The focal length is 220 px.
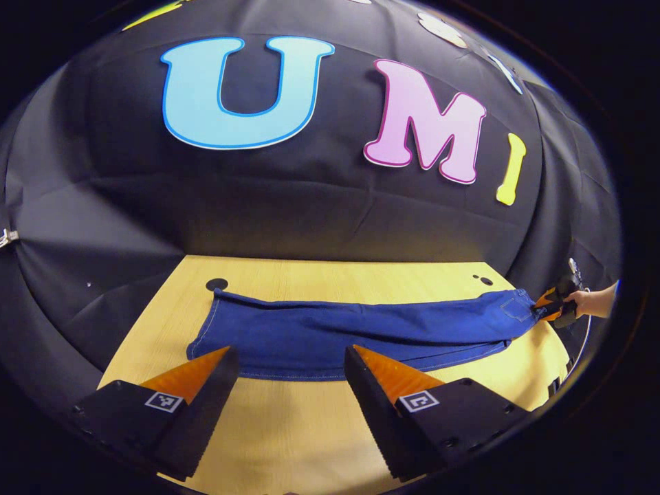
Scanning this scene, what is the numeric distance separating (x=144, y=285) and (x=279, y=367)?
1.602ft

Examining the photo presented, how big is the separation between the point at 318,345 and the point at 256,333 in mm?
110

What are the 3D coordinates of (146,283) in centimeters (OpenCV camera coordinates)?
(-52.0, 11.8, 45.9)

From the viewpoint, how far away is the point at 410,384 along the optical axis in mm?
90

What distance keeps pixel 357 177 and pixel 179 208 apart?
41.3 centimetres

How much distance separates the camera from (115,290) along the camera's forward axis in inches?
15.09

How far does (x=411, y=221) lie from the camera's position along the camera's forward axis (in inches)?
22.41

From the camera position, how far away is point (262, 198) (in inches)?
17.59

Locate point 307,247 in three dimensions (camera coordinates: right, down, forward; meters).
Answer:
(-0.058, -0.001, 0.572)

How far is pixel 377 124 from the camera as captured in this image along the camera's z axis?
384 millimetres

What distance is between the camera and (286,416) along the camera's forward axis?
0.201m

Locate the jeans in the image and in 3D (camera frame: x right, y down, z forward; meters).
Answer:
(348, 333), at (0.039, 0.177, 0.373)

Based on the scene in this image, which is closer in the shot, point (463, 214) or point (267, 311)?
point (267, 311)

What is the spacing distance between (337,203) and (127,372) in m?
0.569

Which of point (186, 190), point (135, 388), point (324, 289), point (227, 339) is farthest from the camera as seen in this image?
point (324, 289)

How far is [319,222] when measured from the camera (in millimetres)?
522

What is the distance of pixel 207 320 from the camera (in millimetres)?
339

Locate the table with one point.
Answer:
(294, 426)

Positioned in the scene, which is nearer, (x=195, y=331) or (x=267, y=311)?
(x=195, y=331)
